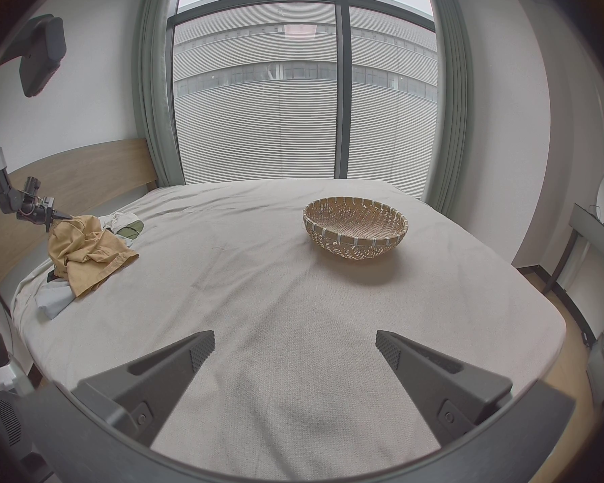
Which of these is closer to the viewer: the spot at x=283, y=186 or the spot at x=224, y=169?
The spot at x=283, y=186 is in front.
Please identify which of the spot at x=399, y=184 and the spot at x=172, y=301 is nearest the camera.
The spot at x=172, y=301, it seems.
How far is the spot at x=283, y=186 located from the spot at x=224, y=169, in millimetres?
That's roughly 704 mm.
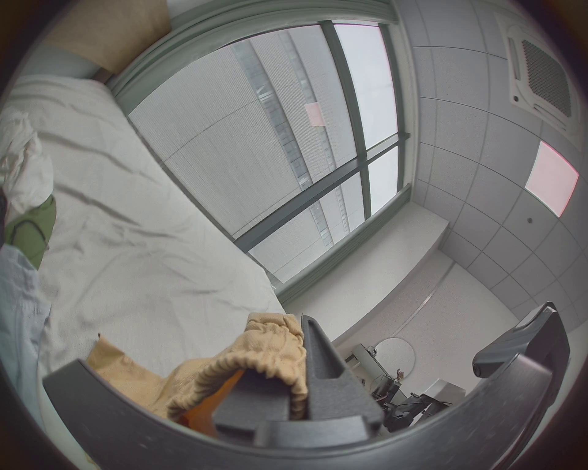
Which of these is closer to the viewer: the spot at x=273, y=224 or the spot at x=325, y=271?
The spot at x=273, y=224 is in front.
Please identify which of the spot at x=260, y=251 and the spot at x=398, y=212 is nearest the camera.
The spot at x=260, y=251, it seems.
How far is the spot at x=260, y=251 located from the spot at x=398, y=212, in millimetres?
That's roughly 2284 mm.
